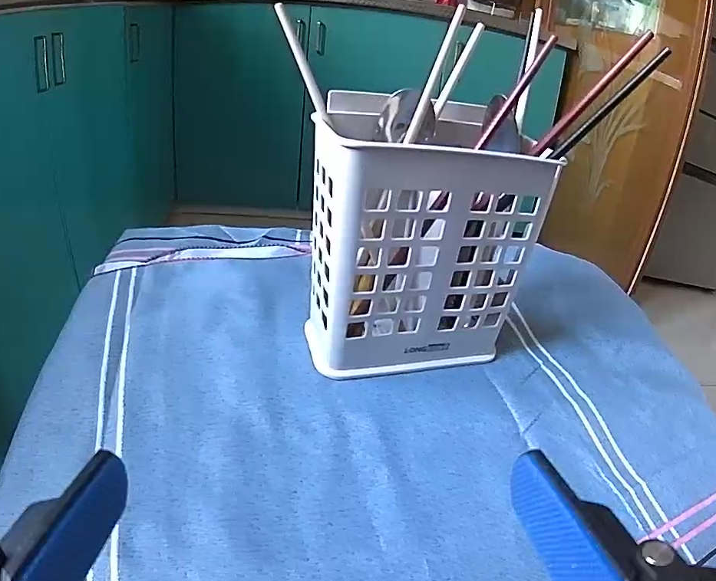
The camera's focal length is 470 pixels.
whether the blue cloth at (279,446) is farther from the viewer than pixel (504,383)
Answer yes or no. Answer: no
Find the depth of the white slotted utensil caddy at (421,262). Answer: approximately 277 millimeters
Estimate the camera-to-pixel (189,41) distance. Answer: approximately 1258 millimeters
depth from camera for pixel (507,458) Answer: approximately 268 millimeters
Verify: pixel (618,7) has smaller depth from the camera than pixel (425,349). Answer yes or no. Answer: no
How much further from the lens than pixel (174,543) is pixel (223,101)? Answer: approximately 1189 millimeters
